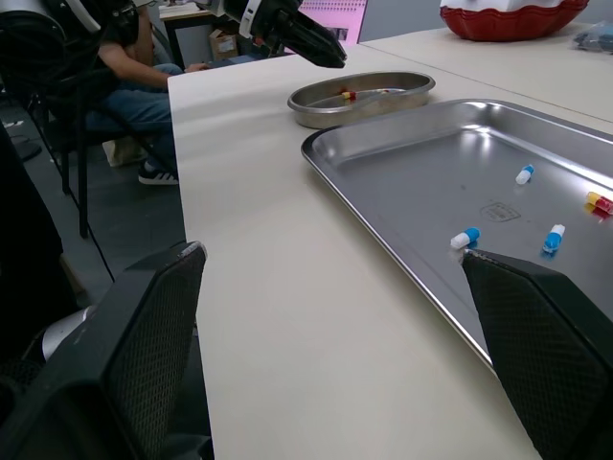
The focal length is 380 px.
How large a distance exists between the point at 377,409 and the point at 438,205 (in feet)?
0.533

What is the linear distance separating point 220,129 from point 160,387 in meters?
0.421

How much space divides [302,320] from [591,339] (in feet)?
0.474

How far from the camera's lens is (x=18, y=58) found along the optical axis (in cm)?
32.4

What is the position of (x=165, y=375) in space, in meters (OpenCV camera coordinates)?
(-0.027, 0.027, 0.071)

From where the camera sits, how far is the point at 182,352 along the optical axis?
80 mm

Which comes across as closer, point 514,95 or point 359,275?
point 359,275

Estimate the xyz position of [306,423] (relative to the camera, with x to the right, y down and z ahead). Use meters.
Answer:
(0.000, 0.077, 0.148)

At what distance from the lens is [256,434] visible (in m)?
0.146

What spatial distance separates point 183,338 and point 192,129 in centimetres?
42.6

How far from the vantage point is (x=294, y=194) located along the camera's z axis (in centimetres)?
30.5

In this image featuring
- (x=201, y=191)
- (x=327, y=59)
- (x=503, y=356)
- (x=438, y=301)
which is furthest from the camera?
(x=327, y=59)

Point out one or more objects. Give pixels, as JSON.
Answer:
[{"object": "seated person", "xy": [125, 57]}]

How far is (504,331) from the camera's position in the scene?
0.082m

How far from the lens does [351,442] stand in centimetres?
14.0

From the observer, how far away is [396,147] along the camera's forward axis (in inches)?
13.89

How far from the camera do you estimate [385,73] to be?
0.488m

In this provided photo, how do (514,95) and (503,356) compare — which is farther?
(514,95)
